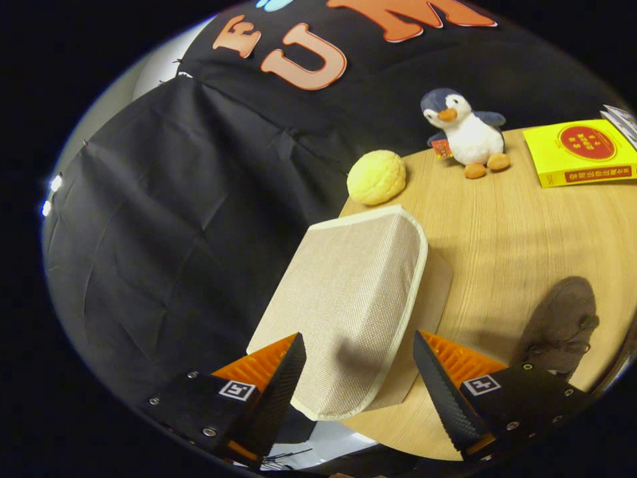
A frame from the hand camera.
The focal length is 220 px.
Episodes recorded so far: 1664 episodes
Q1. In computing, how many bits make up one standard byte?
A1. Eight bits

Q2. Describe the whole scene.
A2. A two-fingered gripper with orange inner pads reaches toward a beige fabric box on a light wooden table. Around it are a plush penguin, a round yellow toy, a yellow box and a dark brown shoe-like item. Black fabric hangs behind, with large orange letters on it.

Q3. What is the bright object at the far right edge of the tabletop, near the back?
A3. A yellow box with a red oval

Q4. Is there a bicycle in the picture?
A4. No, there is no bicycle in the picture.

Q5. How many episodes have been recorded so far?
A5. 1664 episodes have been recorded so far.

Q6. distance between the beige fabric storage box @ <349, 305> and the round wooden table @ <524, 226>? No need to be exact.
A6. 31 cm

